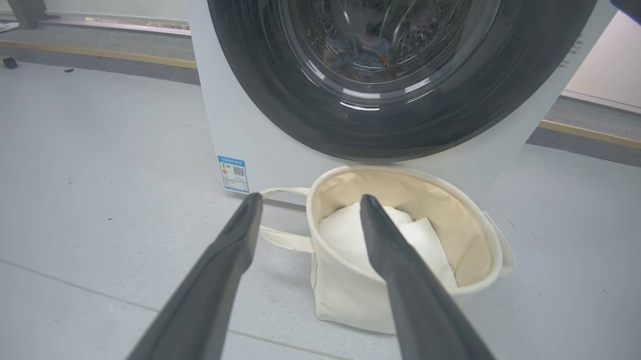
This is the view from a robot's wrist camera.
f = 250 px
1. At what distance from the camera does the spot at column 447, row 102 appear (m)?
About 0.377 m
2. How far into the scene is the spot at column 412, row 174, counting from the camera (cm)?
About 49.8 cm
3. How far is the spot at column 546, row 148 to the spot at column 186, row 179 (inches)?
About 56.9 in
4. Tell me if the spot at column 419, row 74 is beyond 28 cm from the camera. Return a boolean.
True
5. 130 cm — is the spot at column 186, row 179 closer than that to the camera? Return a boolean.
True
